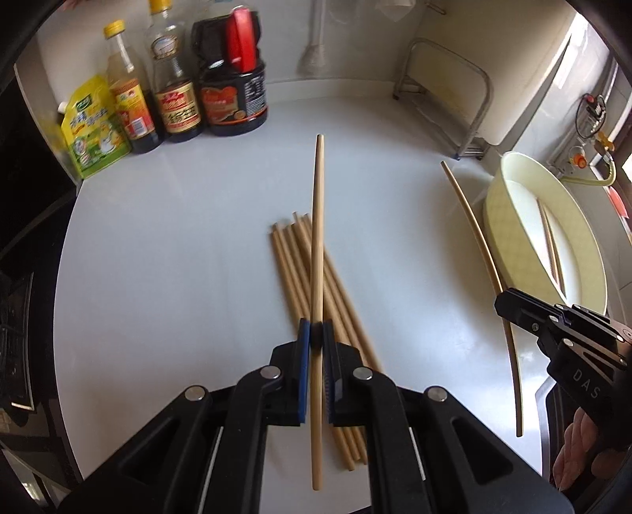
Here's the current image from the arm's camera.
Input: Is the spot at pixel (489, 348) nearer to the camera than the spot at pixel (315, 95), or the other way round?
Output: the spot at pixel (489, 348)
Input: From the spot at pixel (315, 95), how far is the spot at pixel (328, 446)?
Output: 52.5 centimetres
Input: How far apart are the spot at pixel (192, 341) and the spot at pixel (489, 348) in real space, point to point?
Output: 30.3 centimetres
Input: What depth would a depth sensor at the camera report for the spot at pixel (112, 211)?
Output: 24.8 centimetres
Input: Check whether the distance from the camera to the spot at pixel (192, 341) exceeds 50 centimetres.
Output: no
